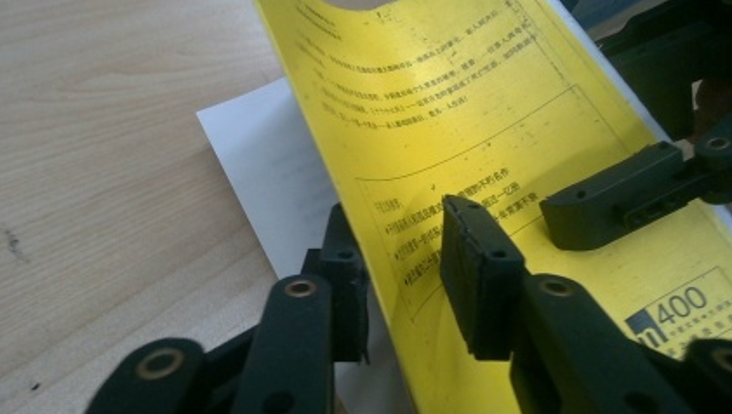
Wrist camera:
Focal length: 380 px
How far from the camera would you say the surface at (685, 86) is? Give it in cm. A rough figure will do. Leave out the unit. 16
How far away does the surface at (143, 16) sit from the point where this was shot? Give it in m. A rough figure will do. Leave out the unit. 0.20
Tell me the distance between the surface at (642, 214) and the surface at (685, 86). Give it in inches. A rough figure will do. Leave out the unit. 4
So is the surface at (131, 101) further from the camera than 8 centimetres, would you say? yes
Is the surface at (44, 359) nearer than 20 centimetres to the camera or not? yes
